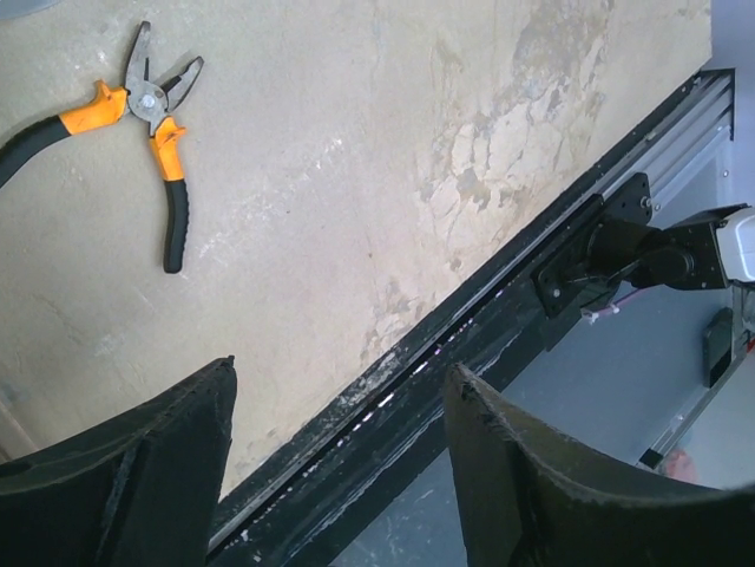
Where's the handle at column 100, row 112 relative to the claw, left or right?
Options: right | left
left

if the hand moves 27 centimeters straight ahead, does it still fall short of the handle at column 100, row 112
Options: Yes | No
No

